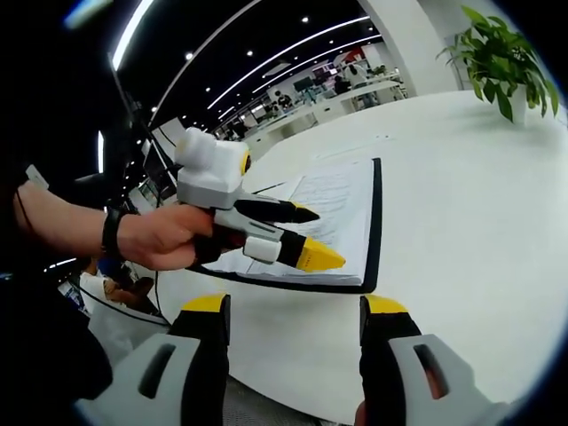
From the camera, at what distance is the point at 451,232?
0.540 ft

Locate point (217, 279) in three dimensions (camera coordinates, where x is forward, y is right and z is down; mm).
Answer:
(338, -145, 122)

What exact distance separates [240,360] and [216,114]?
6100 millimetres

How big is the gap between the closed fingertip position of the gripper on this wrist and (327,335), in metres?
0.078

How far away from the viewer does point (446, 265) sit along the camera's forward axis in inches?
5.65

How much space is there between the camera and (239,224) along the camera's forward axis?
6.66 inches

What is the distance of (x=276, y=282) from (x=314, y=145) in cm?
59.9

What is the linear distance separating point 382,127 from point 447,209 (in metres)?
0.467

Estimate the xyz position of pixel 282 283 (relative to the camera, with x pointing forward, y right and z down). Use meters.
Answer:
(0.252, -0.012, 0.092)

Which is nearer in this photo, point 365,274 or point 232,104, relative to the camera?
point 365,274

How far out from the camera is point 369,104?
3.580 meters

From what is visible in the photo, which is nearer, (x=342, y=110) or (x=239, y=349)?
(x=239, y=349)

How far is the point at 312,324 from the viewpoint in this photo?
18.2cm

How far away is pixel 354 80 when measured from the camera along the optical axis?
3.281 metres

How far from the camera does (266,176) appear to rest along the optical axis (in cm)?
70.3

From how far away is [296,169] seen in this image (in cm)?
59.3

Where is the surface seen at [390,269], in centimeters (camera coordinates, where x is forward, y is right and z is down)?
(18.5, 11.1, 5.8)

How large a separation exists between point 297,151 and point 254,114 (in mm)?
5393

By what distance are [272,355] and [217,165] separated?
0.210 meters

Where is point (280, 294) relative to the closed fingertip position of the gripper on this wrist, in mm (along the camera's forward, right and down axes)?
(114, -18, 42)

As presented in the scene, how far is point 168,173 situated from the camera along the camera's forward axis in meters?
0.556

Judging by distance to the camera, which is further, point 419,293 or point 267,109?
point 267,109

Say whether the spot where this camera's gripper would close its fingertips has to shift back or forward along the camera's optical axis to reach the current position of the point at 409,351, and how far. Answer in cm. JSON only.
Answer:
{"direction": "back", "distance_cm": 8.1}

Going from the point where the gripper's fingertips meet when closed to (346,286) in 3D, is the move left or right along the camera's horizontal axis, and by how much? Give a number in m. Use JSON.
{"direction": "right", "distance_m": 0.060}

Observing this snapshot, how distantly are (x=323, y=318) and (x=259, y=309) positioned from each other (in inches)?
3.76

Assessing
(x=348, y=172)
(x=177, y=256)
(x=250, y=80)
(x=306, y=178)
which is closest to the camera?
(x=177, y=256)

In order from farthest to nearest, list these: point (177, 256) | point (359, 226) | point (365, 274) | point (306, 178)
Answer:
point (306, 178) > point (359, 226) > point (365, 274) > point (177, 256)
